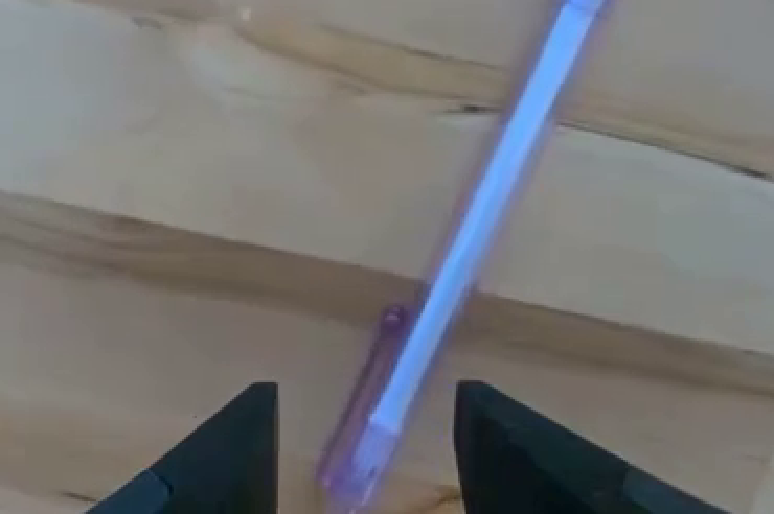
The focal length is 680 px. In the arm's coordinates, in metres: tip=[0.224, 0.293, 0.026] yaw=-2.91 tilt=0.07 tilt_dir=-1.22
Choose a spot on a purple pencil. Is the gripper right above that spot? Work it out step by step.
Purple pencil: at (467, 249)
Going straight down, the gripper lands at: (362, 334)
Error right in the image ≈ 0.021 m
Error up in the image ≈ 0.019 m
Image right, in the arm's axes = (cos(yaw), sin(yaw)) = (cos(-2.91), sin(-2.91)) = (-0.973, -0.230)
Image up, in the arm's axes = (-sin(yaw), cos(yaw)) = (0.230, -0.973)
Move = error right * image right + error up * image up = 0.021 * (-0.973, -0.230) + 0.019 * (0.230, -0.973) = (-0.016, -0.023) m
New position = tip + move = (0.224, 0.293) + (-0.016, -0.023) = (0.208, 0.270) m
Length of the move = sqrt((-0.016)^2 + (-0.023)^2) = 0.028 m
Lined up (within 0.02 m)? 0.028 >= 0.02, so no
